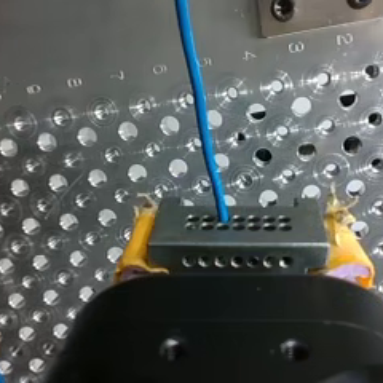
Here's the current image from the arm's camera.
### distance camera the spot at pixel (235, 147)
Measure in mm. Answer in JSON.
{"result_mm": 219}

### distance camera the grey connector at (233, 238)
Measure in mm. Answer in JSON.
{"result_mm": 114}

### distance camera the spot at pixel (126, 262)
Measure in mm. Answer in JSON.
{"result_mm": 119}

